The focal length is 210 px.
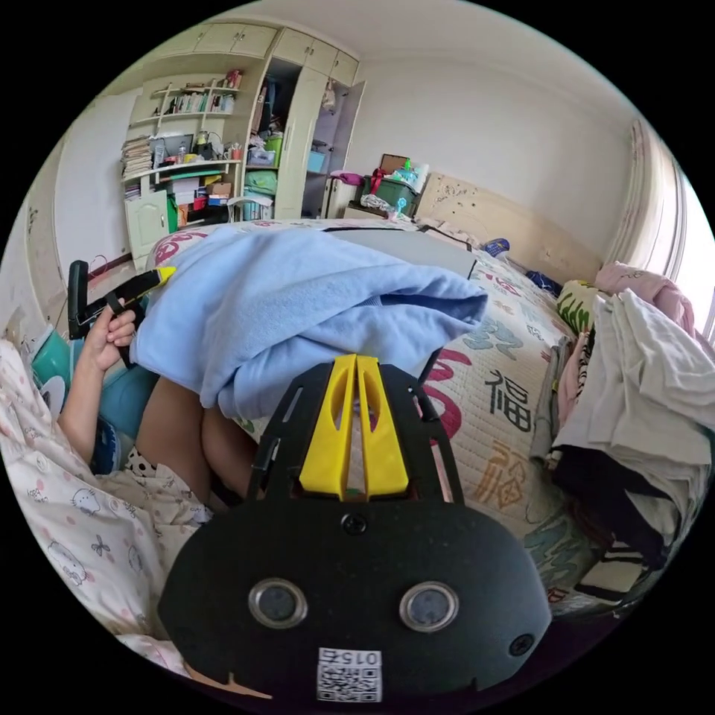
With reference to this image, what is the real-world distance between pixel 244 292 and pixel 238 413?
0.13m

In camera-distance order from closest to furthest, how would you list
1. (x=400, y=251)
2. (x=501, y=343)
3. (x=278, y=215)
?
(x=501, y=343), (x=400, y=251), (x=278, y=215)

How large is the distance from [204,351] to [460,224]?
2.91m

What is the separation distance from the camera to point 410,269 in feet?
0.78

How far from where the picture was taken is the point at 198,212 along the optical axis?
6.185ft

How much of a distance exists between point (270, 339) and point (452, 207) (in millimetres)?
2953

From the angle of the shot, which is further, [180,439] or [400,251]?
[400,251]

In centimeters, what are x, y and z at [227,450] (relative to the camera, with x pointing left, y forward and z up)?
(32.5, 43.9, -21.4)

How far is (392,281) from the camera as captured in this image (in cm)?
23.0

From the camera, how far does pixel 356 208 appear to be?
212.5 cm

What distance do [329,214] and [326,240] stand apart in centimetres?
298.9

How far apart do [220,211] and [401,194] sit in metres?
2.26

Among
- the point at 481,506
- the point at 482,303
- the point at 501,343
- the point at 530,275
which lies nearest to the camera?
the point at 481,506

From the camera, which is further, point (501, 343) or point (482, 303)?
point (501, 343)

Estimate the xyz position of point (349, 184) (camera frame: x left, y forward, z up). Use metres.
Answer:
(0.125, 2.219, 2.392)

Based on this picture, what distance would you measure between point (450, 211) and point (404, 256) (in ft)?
7.74

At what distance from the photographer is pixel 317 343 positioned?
0.21 metres

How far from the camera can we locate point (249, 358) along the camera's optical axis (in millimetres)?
191

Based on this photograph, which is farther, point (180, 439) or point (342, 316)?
point (180, 439)

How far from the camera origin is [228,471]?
448 mm

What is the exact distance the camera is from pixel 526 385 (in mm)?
337

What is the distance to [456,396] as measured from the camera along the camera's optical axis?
28.1 centimetres

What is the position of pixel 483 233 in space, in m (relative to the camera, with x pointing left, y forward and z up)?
(-1.505, 2.003, 1.575)
